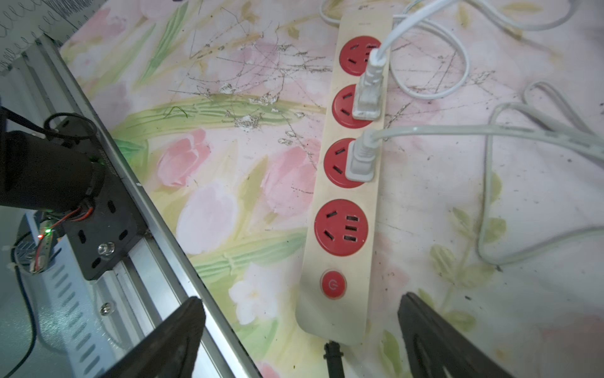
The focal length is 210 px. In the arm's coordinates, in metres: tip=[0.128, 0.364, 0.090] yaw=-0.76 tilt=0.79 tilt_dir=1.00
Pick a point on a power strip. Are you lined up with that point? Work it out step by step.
Power strip: at (330, 313)
Going straight down, the gripper lands at: (314, 290)
Offset right in the image ≈ 0.010 m
Offset up in the image ≈ -0.013 m
Image right, in the arm's axes = (cos(yaw), sin(yaw)) = (cos(-0.76), sin(-0.76)) = (0.725, -0.689)
Image up, in the arm's axes = (-sin(yaw), cos(yaw)) = (0.689, 0.725)
Move = offset right * image right + offset up * image up = 0.010 * (0.725, -0.689) + (-0.013) * (0.689, 0.725) = (-0.002, -0.016) m
Goal = tip + move = (0.128, 0.364) + (-0.002, -0.016) = (0.126, 0.348) m
Distance to move = sqrt((-0.002)^2 + (-0.016)^2) = 0.016 m
Lined up (within 0.02 m)? 0.016 < 0.02, so yes
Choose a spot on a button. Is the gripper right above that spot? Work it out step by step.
Button: at (333, 285)
Going straight down, the gripper lands at: (314, 290)
Offset right in the image ≈ 0.013 m
Offset up in the image ≈ 0.004 m
Image right, in the arm's axes = (cos(yaw), sin(yaw)) = (cos(-0.76), sin(-0.76)) = (0.725, -0.689)
Image up, in the arm's axes = (-sin(yaw), cos(yaw)) = (0.689, 0.725)
Move = offset right * image right + offset up * image up = 0.013 * (0.725, -0.689) + 0.004 * (0.689, 0.725) = (0.012, -0.006) m
Goal = tip + move = (0.128, 0.364) + (0.012, -0.006) = (0.140, 0.358) m
Distance to move = sqrt(0.012^2 + (-0.006)^2) = 0.013 m
Lined up (within 0.02 m)? 0.013 < 0.02, so yes
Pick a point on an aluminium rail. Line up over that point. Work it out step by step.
Aluminium rail: at (163, 262)
Going straight down, the gripper lands at: (314, 290)
Offset right in the image ≈ -0.150 m
Offset up in the image ≈ 0.014 m
Image right, in the arm's axes = (cos(yaw), sin(yaw)) = (cos(-0.76), sin(-0.76)) = (0.725, -0.689)
Image up, in the arm's axes = (-sin(yaw), cos(yaw)) = (0.689, 0.725)
Move = offset right * image right + offset up * image up = -0.150 * (0.725, -0.689) + 0.014 * (0.689, 0.725) = (-0.099, 0.113) m
Goal = tip + move = (0.128, 0.364) + (-0.099, 0.113) = (0.029, 0.477) m
Distance to move = sqrt((-0.099)^2 + 0.113^2) = 0.150 m
Lined up before the move (within 0.02 m)? 0.150 >= 0.02, so no
